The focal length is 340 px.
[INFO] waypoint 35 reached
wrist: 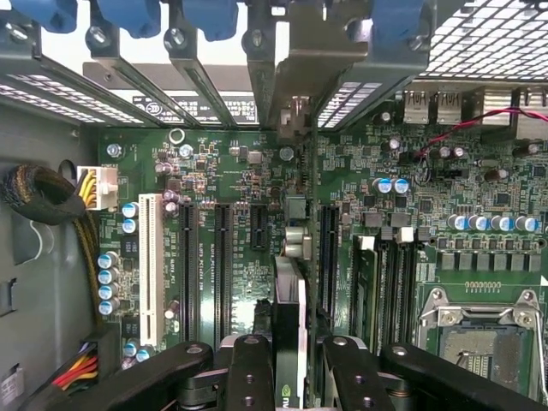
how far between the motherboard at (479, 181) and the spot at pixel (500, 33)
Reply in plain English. Straight-line distance, the motherboard at (479, 181) to the spot at pixel (500, 33): 0.107 m.
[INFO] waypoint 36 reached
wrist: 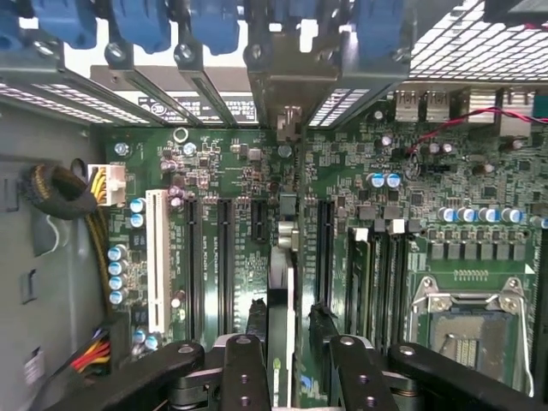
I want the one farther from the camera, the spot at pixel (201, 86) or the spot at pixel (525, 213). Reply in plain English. Looking at the spot at pixel (201, 86) and the spot at pixel (525, 213), the one further back is the spot at pixel (525, 213).
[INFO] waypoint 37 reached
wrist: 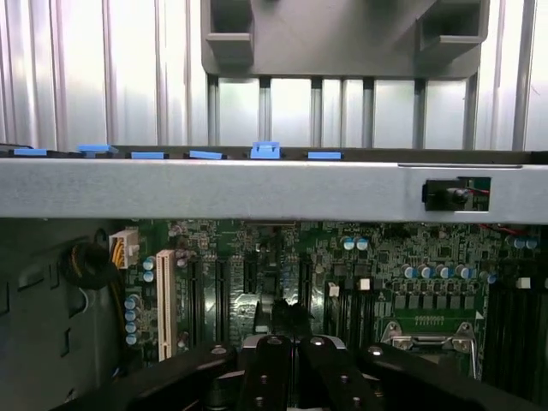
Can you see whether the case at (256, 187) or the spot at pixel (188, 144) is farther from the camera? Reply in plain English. Between the case at (256, 187) and the spot at pixel (188, 144), the more distant from the lens is the spot at pixel (188, 144).
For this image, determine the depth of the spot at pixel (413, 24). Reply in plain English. The camera is separated from the spot at pixel (413, 24) by 0.249 m.
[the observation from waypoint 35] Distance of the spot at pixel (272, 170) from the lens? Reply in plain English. Looking through the camera, the spot at pixel (272, 170) is about 0.198 m away.
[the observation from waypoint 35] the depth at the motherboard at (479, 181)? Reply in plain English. Measured from the camera, the motherboard at (479, 181) is 0.198 m away.
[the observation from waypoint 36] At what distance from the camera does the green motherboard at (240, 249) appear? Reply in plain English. The green motherboard at (240, 249) sits 0.213 m from the camera.
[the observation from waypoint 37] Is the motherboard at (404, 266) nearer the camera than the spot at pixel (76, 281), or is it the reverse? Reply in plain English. Comparing the motherboard at (404, 266) and the spot at pixel (76, 281), the smaller distance from the camera belongs to the spot at pixel (76, 281).
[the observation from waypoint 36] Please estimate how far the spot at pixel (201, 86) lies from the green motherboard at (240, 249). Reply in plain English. The 3D distance between the spot at pixel (201, 86) and the green motherboard at (240, 249) comes to 0.117 m.
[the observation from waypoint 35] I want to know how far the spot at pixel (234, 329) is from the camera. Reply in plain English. From where the picture was taken, the spot at pixel (234, 329) is about 0.203 m away.
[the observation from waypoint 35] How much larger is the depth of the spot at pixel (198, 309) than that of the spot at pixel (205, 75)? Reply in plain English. Relative to the camera, the spot at pixel (198, 309) is deeper than the spot at pixel (205, 75) by 0.099 m.
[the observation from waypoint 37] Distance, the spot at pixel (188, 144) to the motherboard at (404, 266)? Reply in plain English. Measured point to point, the spot at pixel (188, 144) and the motherboard at (404, 266) are 0.189 m apart.
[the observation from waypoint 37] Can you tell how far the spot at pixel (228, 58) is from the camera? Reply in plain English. The distance between the camera and the spot at pixel (228, 58) comes out to 0.243 m.
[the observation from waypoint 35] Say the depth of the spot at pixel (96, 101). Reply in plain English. The range from the camera to the spot at pixel (96, 101) is 0.138 m.
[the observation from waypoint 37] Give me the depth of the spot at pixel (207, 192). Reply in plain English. In camera coordinates, the spot at pixel (207, 192) has a depth of 0.095 m.
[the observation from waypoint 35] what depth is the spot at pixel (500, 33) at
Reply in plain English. Along the camera's viewing axis, the spot at pixel (500, 33) is 0.111 m out.
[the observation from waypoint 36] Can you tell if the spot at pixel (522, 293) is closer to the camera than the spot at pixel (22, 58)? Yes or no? No
